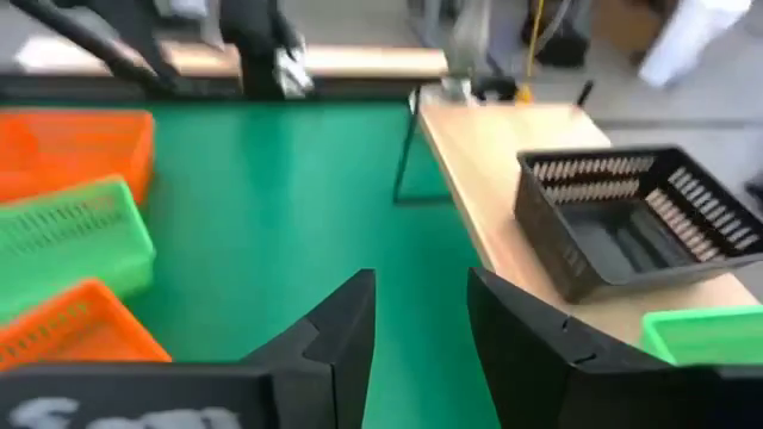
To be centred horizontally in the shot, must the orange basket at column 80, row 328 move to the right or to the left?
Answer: Right
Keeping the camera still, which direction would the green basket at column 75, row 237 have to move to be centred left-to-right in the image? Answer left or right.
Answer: Right
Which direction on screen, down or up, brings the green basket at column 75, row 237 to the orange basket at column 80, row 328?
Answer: Down
